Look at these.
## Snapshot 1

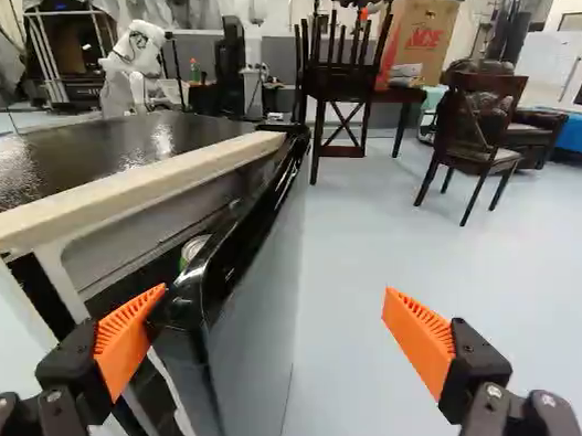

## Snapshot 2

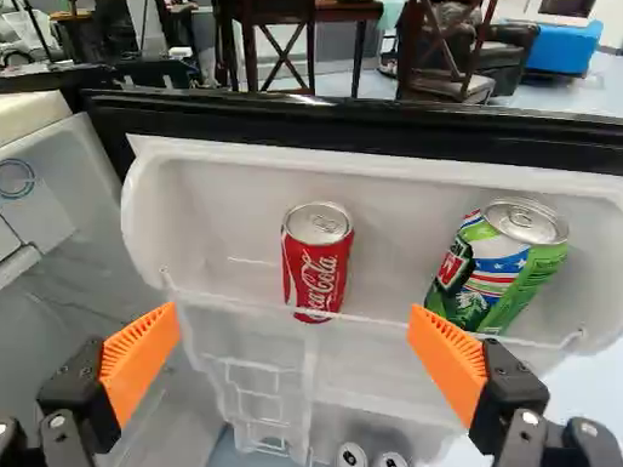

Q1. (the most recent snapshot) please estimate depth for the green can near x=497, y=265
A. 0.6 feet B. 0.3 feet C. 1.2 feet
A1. A.

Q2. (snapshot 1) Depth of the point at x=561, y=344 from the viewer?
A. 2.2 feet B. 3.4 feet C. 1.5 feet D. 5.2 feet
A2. B.

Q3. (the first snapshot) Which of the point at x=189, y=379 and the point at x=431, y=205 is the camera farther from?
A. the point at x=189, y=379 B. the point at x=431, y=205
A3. B.

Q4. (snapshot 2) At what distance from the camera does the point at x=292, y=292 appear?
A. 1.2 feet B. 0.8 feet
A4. B.

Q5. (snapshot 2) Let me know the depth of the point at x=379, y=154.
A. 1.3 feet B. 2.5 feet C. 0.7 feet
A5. C.

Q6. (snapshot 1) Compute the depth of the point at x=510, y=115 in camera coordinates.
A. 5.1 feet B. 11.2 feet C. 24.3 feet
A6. A.

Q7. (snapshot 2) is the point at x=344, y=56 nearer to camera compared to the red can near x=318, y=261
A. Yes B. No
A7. B.

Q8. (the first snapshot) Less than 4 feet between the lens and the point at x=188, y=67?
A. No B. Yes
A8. A.

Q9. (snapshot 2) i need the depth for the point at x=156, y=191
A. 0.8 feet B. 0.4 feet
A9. A.

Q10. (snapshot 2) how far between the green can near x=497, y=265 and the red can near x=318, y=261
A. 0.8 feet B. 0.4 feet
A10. B.

